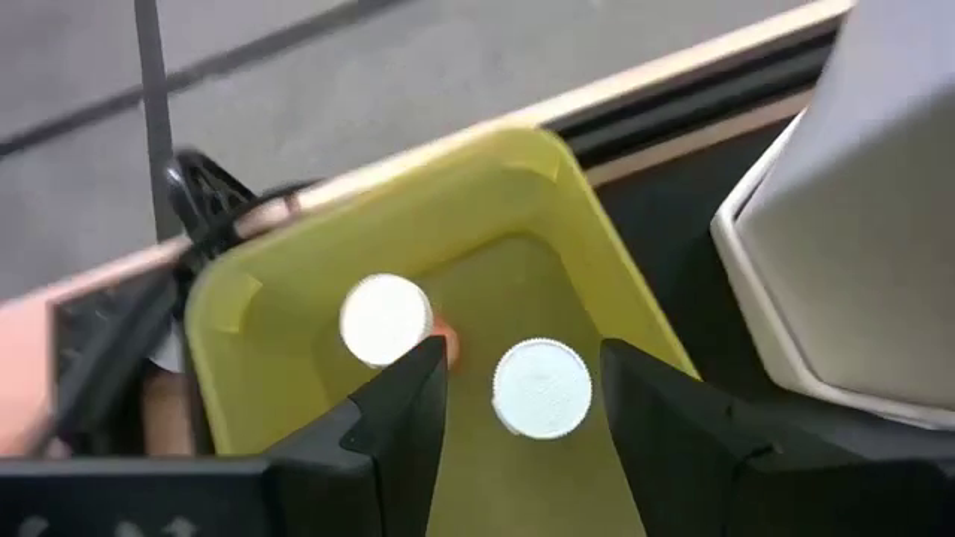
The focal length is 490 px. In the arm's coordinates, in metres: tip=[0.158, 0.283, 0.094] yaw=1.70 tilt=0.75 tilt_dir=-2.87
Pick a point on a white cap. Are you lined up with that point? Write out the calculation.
White cap: pixel (542, 378)
Spot straight below the gripper: (532, 380)
Gap right in the image ~ 0.003 m
Gap up in the image ~ 0.001 m
Image right, in the arm's axes = (cos(yaw), sin(yaw)) = (cos(1.70), sin(1.70)) = (-0.129, 0.992)
Image up, in the arm's axes = (-sin(yaw), cos(yaw)) = (-0.992, -0.129)
Move = gap right * image right + gap up * image up = 0.003 * (-0.129, 0.992) + 0.001 * (-0.992, -0.129) = (-0.001, 0.003) m
New position = tip + move = (0.158, 0.283) + (-0.001, 0.003) = (0.157, 0.286) m
Distance to move = sqrt((-0.001)**2 + 0.003**2) = 0.003 m
Lined up (within 0.02 m)? 0.003 < 0.02, so yes
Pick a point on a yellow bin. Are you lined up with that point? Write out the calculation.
Yellow bin: pixel (488, 225)
Spot straight below the gripper: (532, 380)
Gap right in the image ~ -0.017 m
Gap up in the image ~ 0.075 m
Image right, in the arm's axes = (cos(yaw), sin(yaw)) = (cos(1.70), sin(1.70)) = (-0.129, 0.992)
Image up, in the arm's axes = (-sin(yaw), cos(yaw)) = (-0.992, -0.129)
Move = gap right * image right + gap up * image up = -0.017 * (-0.129, 0.992) + 0.075 * (-0.992, -0.129) = (-0.072, -0.027) m
New position = tip + move = (0.158, 0.283) + (-0.072, -0.027) = (0.086, 0.256) m
Distance to move = sqrt((-0.072)**2 + (-0.027)**2) = 0.077 m
Lined up (within 0.02 m)? 0.077 >= 0.02, so no
